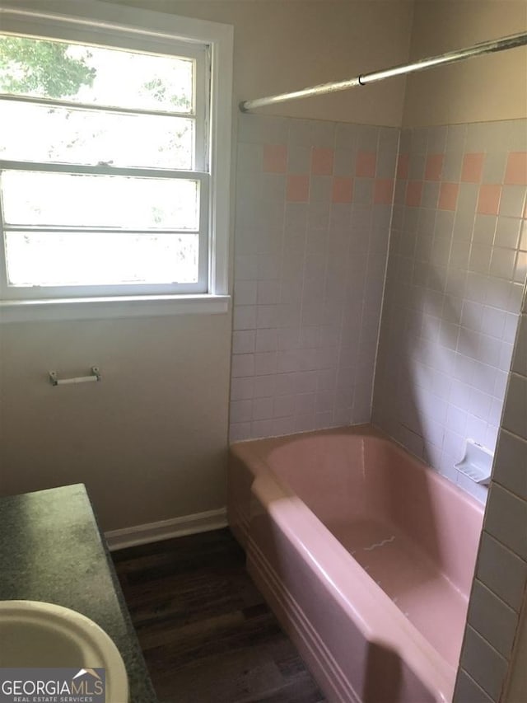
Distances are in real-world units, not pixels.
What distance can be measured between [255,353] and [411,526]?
3.30 ft

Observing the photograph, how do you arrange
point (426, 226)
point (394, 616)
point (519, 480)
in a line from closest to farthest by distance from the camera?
point (519, 480), point (394, 616), point (426, 226)

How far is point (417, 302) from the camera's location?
7.91 ft

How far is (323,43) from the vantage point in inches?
85.6

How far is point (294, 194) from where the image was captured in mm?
2303

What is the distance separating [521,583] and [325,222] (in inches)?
68.9

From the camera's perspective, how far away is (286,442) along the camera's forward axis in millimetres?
2547

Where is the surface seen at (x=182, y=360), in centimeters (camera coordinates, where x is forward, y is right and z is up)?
(229, -33, -4)

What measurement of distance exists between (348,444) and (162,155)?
59.0 inches

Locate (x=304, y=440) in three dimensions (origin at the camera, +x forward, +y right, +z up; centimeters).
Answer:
(257, 19, -41)

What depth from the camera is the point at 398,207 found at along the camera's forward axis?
2.48 metres

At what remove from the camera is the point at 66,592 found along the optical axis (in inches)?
43.0

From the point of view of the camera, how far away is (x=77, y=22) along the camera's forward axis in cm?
185

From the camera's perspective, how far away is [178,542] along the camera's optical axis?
2467mm

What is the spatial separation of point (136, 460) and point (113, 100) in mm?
1379

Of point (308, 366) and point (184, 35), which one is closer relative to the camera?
point (184, 35)

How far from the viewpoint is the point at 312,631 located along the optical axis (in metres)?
1.85

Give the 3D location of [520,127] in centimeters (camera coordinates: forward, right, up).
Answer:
(189, 86, 75)

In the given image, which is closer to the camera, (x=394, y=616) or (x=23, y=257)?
(x=394, y=616)

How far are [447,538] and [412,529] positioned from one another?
0.69 feet

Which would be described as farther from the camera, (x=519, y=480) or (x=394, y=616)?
(x=394, y=616)

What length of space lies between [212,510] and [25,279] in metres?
1.28

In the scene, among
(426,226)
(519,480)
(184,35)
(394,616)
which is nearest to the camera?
(519,480)
